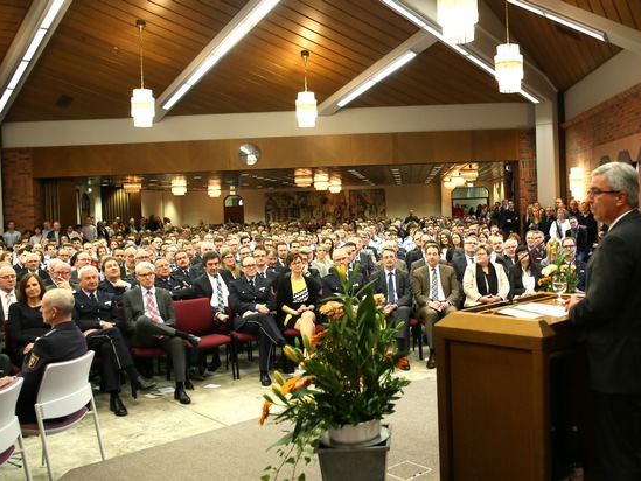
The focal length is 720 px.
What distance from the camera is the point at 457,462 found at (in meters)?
2.84

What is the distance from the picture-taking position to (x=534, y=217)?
1491cm

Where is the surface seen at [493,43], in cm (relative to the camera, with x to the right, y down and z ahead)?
(305, -347, 1261)

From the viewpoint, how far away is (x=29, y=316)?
5767 millimetres

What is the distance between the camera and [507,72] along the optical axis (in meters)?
9.08

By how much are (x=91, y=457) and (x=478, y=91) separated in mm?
13681

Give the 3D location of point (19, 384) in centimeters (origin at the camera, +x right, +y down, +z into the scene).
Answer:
(-147, 71, 352)

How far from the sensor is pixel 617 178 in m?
2.75

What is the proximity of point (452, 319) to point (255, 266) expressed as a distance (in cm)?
456

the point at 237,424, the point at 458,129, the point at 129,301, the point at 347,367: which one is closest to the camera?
the point at 347,367

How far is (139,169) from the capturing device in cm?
1766

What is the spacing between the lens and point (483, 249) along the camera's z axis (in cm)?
738

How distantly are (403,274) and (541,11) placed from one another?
5.35 meters

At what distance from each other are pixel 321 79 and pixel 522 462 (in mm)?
13461

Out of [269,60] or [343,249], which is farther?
[269,60]

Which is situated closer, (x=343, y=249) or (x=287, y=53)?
(x=343, y=249)

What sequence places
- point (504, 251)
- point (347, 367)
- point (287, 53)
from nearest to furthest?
point (347, 367)
point (504, 251)
point (287, 53)

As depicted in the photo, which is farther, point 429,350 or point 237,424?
point 429,350

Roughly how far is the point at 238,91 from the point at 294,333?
10507mm

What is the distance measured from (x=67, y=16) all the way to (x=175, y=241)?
4.41 meters

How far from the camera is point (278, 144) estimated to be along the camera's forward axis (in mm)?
17574

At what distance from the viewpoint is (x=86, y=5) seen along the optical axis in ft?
39.8

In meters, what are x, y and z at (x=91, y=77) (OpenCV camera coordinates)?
(-4.91, -3.49, 15.41)
